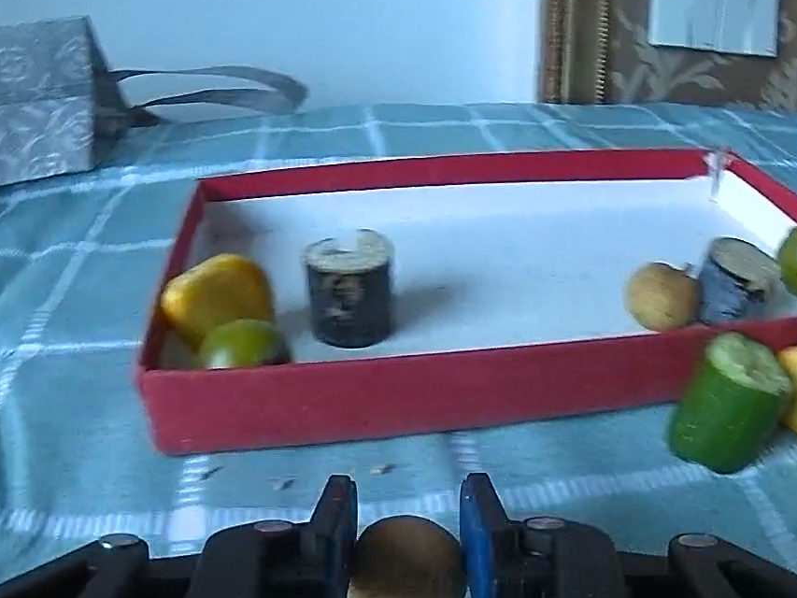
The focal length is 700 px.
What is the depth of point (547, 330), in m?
0.29
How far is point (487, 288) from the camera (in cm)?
31.6
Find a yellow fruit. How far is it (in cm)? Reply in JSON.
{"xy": [217, 291], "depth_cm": 24.7}
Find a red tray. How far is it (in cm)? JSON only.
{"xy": [415, 403], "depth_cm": 22.3}
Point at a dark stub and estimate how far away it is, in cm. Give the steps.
Position in the image: (349, 289)
Opposite edges: (306, 289), (391, 289)
Span in pixels = 391 - 306 = 85 px
Actual span: about 3.2 cm
Depth = focal length * actual span / span in pixels = 700 * 3.2 / 85 = 26.4 cm
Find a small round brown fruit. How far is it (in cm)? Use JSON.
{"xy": [407, 575], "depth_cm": 11.9}
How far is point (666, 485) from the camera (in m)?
0.21
